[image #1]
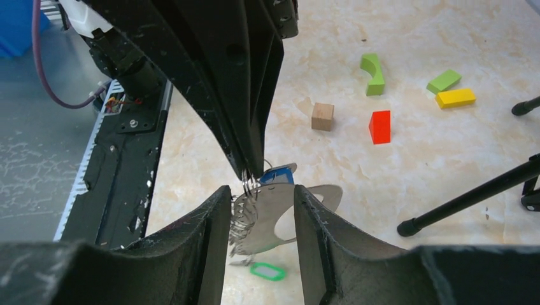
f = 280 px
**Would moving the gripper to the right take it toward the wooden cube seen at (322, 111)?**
Yes

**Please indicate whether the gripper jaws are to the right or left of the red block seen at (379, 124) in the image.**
Left

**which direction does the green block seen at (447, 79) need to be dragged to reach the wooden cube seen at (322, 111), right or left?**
Left

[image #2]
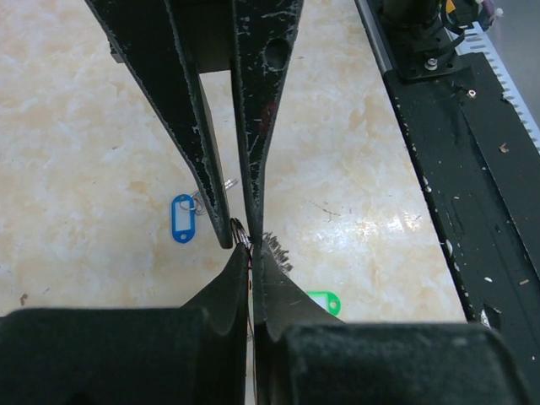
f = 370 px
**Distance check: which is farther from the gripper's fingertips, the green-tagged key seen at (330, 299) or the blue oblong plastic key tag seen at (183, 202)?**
The blue oblong plastic key tag

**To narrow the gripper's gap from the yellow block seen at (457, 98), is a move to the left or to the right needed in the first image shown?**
Right

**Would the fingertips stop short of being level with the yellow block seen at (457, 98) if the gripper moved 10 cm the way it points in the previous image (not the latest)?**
Yes

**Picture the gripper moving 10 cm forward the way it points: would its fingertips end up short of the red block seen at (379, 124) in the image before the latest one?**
Yes

